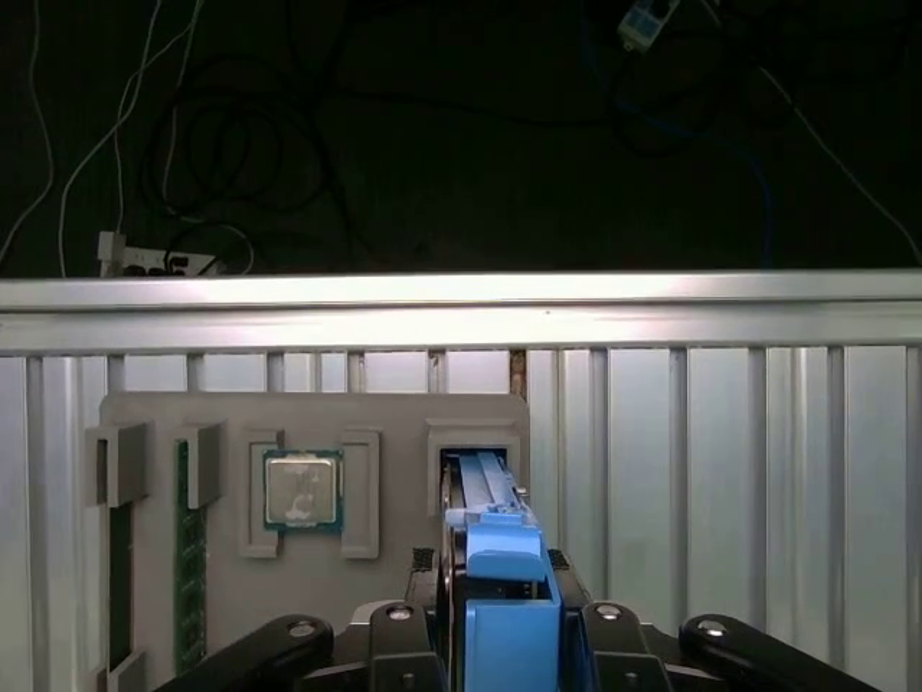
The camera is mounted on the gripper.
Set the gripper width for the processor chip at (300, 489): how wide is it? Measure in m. 0.04 metres
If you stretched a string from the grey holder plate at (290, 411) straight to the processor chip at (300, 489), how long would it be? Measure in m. 0.04 metres
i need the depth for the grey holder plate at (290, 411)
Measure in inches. 11 inches
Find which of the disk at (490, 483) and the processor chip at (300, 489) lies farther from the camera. The processor chip
